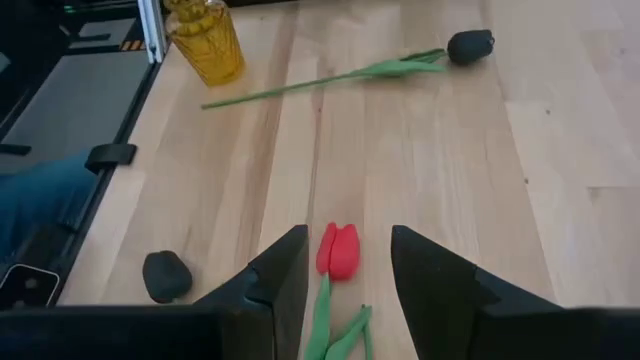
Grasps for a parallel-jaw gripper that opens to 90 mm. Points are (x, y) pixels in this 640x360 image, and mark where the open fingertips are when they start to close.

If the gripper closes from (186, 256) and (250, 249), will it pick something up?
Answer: No

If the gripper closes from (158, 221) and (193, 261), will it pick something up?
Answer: No

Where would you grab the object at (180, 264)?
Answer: [[162, 243], [186, 316]]

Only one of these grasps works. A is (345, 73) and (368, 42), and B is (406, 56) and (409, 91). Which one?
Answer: B

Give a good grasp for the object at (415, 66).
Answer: [[393, 91], [418, 58]]

